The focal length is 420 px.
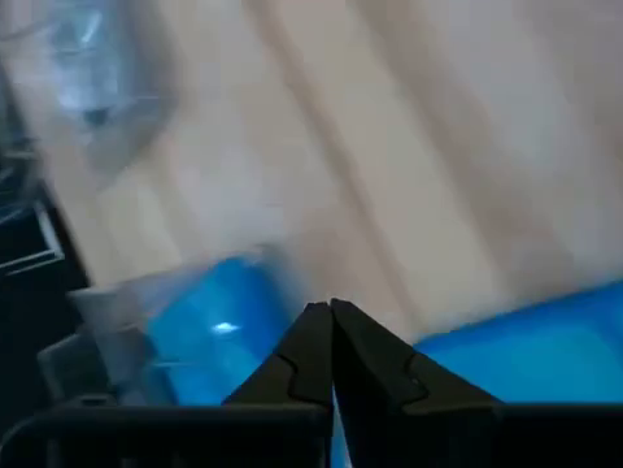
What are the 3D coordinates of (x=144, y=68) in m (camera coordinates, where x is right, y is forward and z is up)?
(-0.114, 0.281, 0.113)

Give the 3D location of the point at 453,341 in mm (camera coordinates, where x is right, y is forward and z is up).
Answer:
(54, 162, -41)

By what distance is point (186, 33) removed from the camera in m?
0.244

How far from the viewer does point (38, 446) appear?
0.112 ft

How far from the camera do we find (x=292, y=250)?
231 mm

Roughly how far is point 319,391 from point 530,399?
11.5 cm

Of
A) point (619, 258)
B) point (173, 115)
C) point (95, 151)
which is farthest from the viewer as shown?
point (95, 151)

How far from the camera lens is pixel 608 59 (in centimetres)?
11.3

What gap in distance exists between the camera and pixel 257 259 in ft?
0.844

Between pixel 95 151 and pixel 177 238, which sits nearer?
pixel 177 238

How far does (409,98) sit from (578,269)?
79 millimetres

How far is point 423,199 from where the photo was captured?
0.538 ft

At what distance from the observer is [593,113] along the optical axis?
0.119m

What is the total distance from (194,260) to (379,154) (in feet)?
0.650

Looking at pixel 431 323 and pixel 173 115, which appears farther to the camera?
pixel 173 115

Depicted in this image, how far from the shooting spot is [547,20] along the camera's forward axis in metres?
0.120

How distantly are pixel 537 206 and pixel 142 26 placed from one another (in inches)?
10.34

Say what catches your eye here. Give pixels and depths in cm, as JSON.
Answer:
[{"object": "blue case", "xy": [570, 345], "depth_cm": 13.1}]
